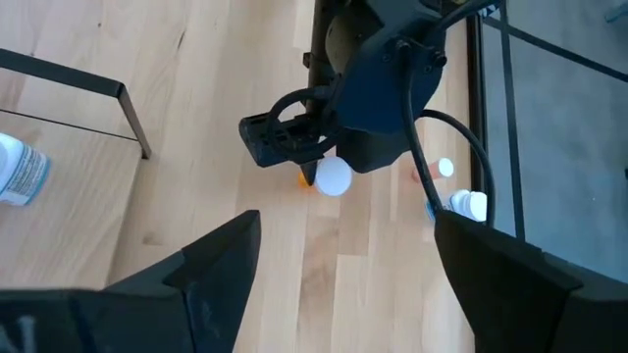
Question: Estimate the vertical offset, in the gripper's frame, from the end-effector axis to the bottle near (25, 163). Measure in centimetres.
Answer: Down by 2.3 cm

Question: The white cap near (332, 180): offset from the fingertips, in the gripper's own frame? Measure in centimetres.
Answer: Right by 1.2 cm, down by 7.9 cm, forward by 24.4 cm

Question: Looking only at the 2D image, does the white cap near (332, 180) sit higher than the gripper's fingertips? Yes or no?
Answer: Yes

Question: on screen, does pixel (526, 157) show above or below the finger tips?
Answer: Above

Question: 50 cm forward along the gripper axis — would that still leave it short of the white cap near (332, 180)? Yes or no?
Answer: No

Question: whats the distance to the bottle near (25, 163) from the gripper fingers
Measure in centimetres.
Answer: 27.4 cm

